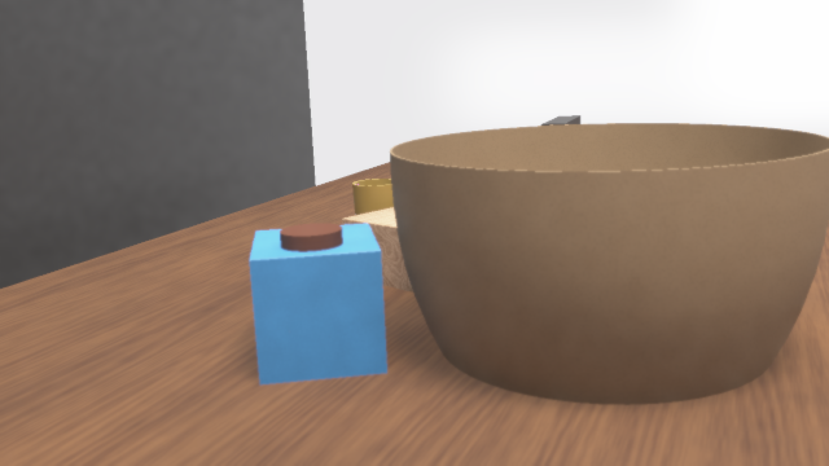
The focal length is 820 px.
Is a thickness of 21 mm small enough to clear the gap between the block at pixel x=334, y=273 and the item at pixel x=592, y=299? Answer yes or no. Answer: no
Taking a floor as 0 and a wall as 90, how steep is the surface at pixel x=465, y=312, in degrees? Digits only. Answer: 75
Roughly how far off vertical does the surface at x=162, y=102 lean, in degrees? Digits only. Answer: 0
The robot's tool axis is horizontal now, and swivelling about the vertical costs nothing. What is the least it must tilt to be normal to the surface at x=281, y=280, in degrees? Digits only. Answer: 0
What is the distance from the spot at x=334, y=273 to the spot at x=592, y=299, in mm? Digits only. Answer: 118
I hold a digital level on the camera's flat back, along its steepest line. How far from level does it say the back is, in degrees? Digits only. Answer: 78
